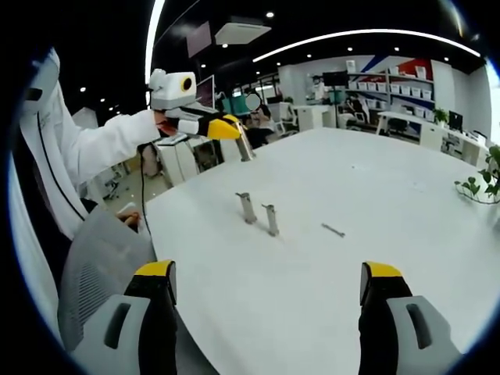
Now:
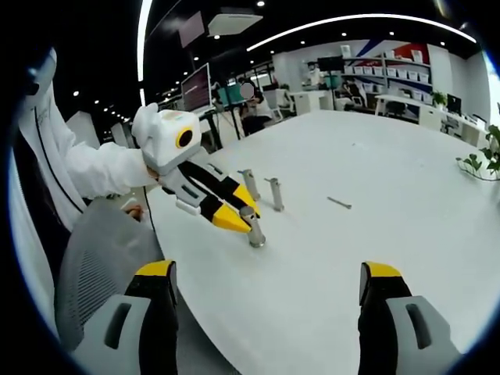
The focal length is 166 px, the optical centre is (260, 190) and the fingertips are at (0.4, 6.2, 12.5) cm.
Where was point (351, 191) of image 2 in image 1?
[346, 218]
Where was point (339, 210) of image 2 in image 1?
[333, 238]
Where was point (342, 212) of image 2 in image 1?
[336, 240]
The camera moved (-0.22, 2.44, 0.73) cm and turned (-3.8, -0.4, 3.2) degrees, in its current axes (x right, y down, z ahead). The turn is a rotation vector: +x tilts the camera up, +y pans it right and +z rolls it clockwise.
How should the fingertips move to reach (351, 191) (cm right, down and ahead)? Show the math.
Same point in image 1: (346, 218)
Lens distortion: too large to triangulate
Depth by eye ≈ 29.5 cm
Right of the camera ≈ 18.1 cm
Down from the camera ≈ 0.2 cm
From the fingertips = (right, down, depth) − fingertips = (18.1, 0.2, 29.5) − (0.4, 6.2, 12.5) = (17.7, -6.0, 17.0) cm
Between the fingers? no
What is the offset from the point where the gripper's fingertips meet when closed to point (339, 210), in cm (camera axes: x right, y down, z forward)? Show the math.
Same point in image 1: (333, 238)
Lens distortion: too large to triangulate
Depth by eye ≈ 26.4 cm
Right of the camera ≈ 13.8 cm
Down from the camera ≈ 3.4 cm
From the fingertips = (right, down, depth) − fingertips = (13.8, 3.4, 26.4) − (0.4, 6.2, 12.5) = (13.4, -2.8, 13.9) cm
Between the fingers? no
